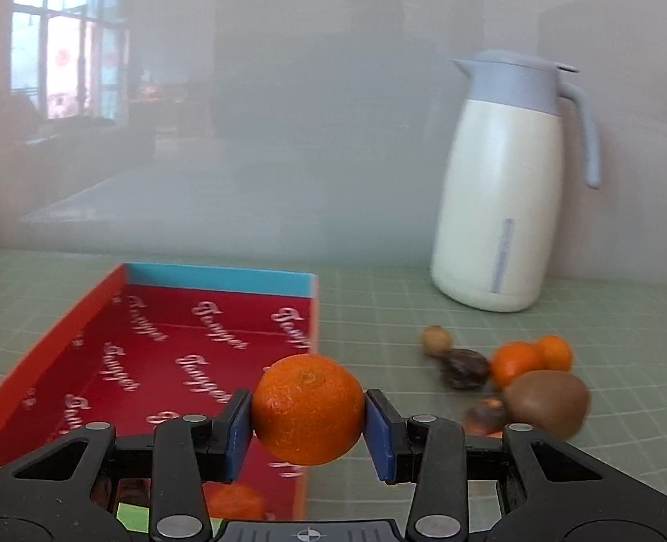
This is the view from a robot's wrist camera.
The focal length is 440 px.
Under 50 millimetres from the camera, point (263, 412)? no
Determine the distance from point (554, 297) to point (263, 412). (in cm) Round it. 45 centimetres
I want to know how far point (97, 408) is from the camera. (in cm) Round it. 25 centimetres
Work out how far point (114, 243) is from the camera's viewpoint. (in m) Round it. 0.54 metres
